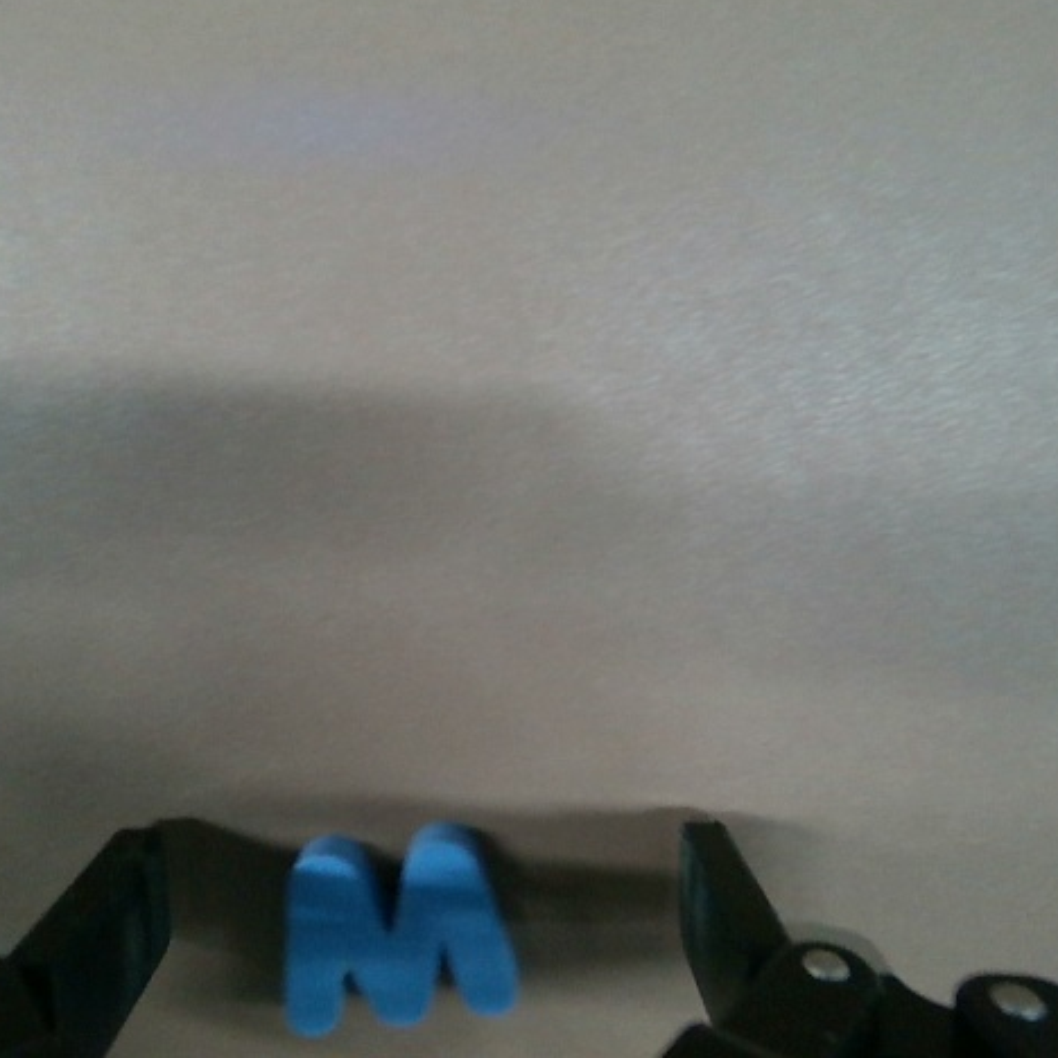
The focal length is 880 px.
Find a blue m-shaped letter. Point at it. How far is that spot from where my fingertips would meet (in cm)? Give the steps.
Where the fingertips would meet: pixel (424, 837), depth ~ 16.4 cm
Blue m-shaped letter: pixel (344, 939), depth ~ 14.0 cm
Ahead = object depth - fingertip depth = 14.0 - 16.4 = -2.4 cm
Right of the fingertips ~ -1.1 cm
Down from the fingertips ~ 0.8 cm
Distance = sqrt(ahead**2 + right**2 + down**2) = sqrt((-2.4)**2 + (-1.1)**2 + 0.8**2) = 2.8 cm
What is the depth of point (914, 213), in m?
0.136
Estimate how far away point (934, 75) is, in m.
0.134
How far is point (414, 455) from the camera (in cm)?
14.0
